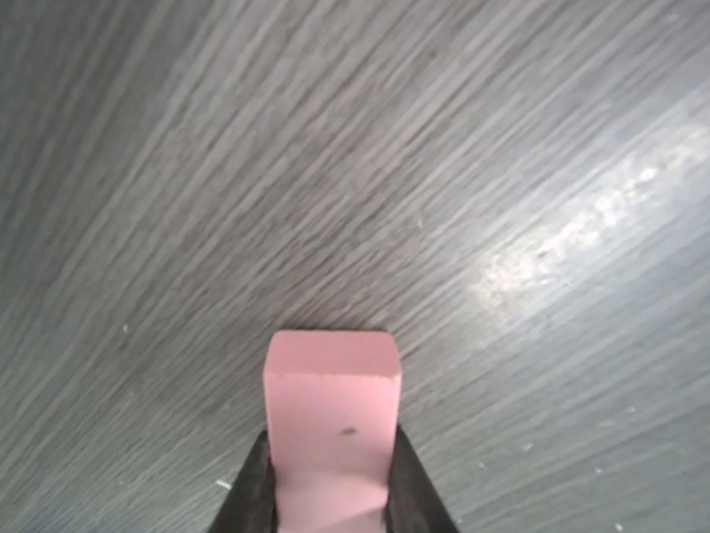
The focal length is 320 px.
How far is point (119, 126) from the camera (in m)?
0.065
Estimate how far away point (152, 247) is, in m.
0.075
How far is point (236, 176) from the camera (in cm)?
6.7
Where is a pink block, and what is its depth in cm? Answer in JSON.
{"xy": [332, 374], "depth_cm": 6.8}
